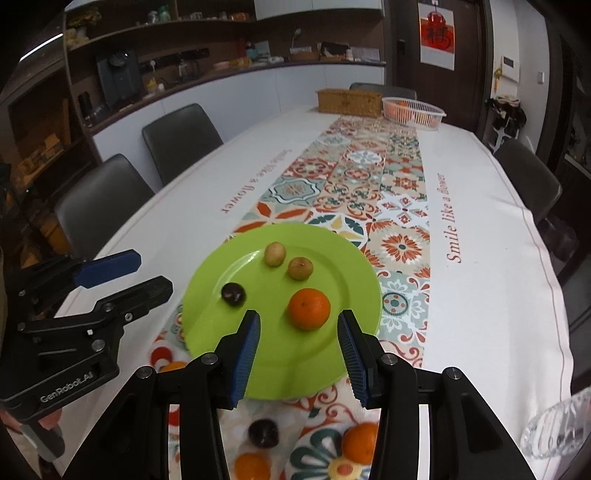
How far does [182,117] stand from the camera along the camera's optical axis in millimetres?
834

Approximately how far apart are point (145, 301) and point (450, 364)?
267 mm

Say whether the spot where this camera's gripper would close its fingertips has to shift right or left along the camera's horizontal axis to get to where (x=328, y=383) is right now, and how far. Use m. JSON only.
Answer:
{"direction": "right", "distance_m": 0.024}

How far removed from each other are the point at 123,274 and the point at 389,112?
93.0 cm

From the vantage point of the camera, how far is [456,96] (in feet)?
4.344

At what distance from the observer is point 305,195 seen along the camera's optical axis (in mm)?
386

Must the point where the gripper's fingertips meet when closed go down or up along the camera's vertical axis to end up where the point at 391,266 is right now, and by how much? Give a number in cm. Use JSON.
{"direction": "up", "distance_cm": 2.2}

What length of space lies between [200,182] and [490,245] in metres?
0.597

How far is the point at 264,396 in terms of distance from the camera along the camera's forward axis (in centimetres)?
16.5

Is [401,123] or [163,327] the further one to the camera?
[401,123]

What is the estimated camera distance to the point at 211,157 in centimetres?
57.8

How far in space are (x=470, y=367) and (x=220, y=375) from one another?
243 mm

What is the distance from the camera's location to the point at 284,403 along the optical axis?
176mm

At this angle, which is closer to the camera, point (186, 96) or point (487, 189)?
point (487, 189)

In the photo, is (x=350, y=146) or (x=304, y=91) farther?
(x=304, y=91)

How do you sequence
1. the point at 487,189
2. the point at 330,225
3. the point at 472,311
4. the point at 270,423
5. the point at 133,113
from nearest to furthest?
the point at 270,423 < the point at 472,311 < the point at 330,225 < the point at 487,189 < the point at 133,113

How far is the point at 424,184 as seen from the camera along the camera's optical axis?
39.3 cm

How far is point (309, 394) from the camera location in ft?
0.535

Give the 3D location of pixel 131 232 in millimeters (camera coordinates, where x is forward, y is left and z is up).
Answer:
(384, 352, 47)

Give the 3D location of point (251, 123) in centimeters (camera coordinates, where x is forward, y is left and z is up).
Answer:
(138.8, 33.4, 92.0)

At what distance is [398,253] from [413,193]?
0.164 m

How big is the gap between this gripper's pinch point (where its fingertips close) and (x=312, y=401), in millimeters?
107

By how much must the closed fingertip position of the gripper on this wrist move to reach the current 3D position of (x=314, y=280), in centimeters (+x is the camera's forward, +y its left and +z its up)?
(12.9, -1.6, 0.6)

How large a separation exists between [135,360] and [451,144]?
933 millimetres

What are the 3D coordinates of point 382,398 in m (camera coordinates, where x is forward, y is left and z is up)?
(0.062, -0.028, -0.049)

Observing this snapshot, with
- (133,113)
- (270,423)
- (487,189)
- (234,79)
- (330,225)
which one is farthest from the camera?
(234,79)

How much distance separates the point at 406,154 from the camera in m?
0.494
